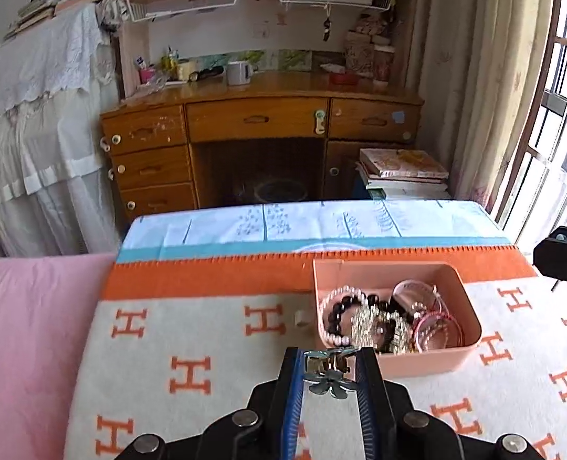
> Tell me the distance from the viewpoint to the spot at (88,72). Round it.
101 centimetres
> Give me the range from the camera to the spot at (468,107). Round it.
80 centimetres
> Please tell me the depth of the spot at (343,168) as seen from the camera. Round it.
119 centimetres
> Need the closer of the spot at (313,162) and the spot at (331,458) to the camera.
the spot at (331,458)
